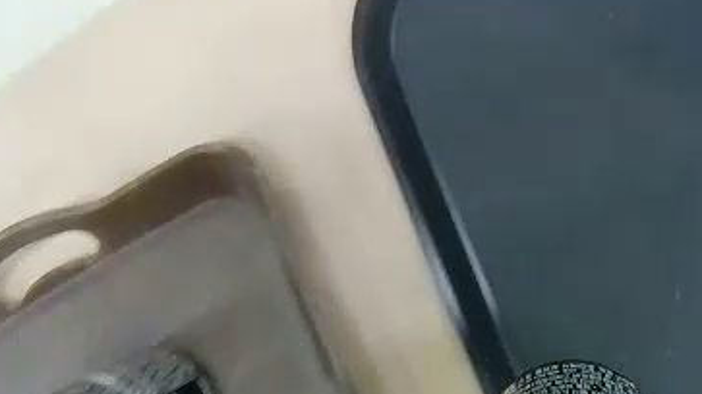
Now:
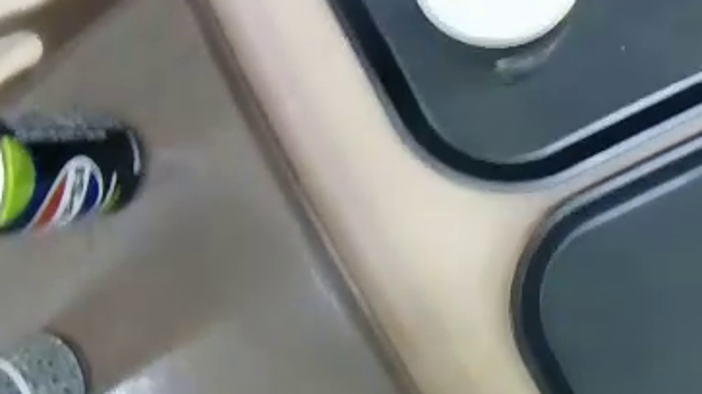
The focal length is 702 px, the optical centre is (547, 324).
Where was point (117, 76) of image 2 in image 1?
[187, 301]
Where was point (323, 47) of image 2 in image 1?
[430, 322]
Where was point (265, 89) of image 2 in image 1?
[360, 356]
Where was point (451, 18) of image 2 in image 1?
out of view
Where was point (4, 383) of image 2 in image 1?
out of view
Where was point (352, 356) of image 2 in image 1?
out of view
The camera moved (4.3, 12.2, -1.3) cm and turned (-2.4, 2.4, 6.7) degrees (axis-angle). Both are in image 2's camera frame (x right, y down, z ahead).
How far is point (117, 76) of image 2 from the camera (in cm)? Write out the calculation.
In image 1: (187, 301)
Lens distortion: too large to triangulate
Depth ≈ 29.1 cm
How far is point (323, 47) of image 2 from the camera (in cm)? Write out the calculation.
In image 1: (430, 322)
Lens distortion: too large to triangulate
Depth ≈ 29.8 cm
